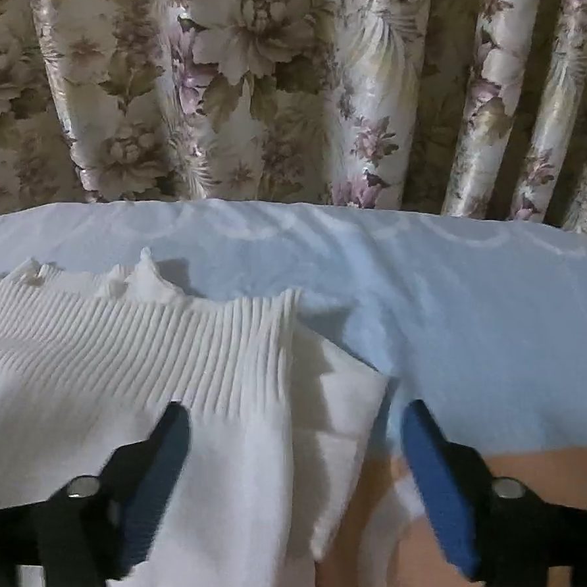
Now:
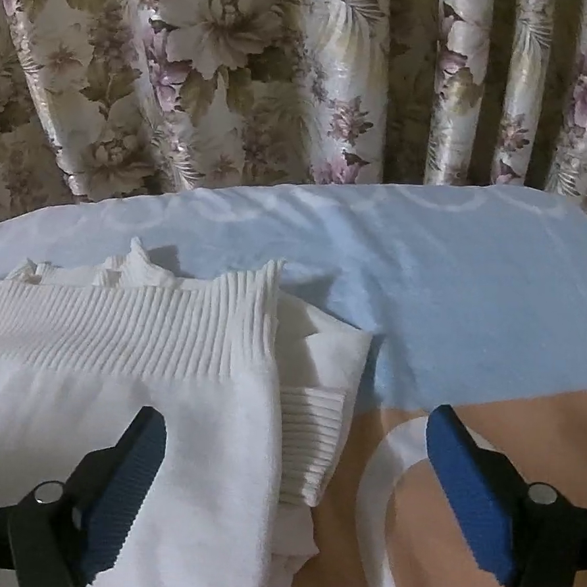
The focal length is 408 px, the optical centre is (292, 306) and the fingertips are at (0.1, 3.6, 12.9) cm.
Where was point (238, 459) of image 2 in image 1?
[245, 506]
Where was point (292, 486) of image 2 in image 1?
[300, 537]
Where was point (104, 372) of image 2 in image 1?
[107, 392]
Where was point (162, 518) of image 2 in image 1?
[163, 562]
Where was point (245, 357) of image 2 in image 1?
[257, 394]
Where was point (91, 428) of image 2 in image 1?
[91, 452]
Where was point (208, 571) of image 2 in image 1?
out of view
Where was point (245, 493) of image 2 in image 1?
[250, 542]
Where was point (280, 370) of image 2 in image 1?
[293, 412]
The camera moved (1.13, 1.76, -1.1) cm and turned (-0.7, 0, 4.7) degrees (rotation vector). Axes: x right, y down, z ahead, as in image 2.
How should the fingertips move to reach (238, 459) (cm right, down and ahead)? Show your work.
In image 1: (245, 506)
Lens distortion: too large to triangulate
Depth ≈ 17.7 cm
Right of the camera ≈ -2.5 cm
Down from the camera ≈ 7.0 cm
Offset = (right, down, depth) − fingertips = (-2.5, 7.0, 17.7) − (0.1, 3.6, 12.9) = (-2.6, 3.4, 4.8) cm
Between the fingers? no
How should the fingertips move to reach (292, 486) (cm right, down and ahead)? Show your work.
In image 1: (300, 537)
Lens distortion: too large to triangulate
Depth ≈ 17.9 cm
Right of the camera ≈ 0.0 cm
Down from the camera ≈ 8.5 cm
Offset = (right, down, depth) − fingertips = (0.0, 8.5, 17.9) − (0.1, 3.6, 12.9) = (-0.1, 4.9, 5.0) cm
Between the fingers? no
